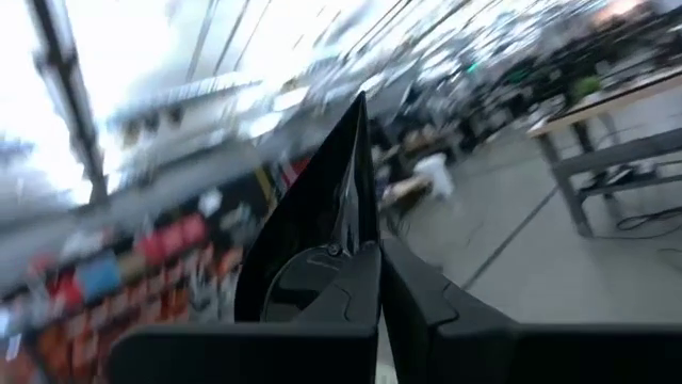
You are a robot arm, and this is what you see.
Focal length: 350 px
Relative to the camera, the black teardrop plate seen at (314, 218) sits at a depth of 12 cm.
Relative to the camera, the spot at pixel (447, 123) sits at a depth of 551 cm.
Relative to the camera, the spot at pixel (386, 203) sits at a depth of 285 cm.
